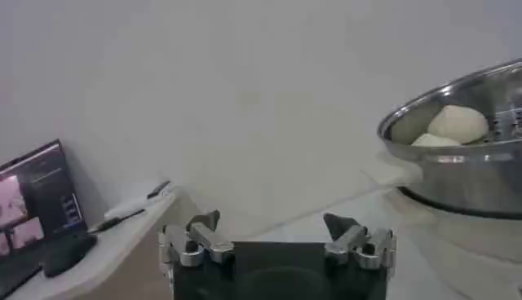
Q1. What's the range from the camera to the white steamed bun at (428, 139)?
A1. 333 millimeters

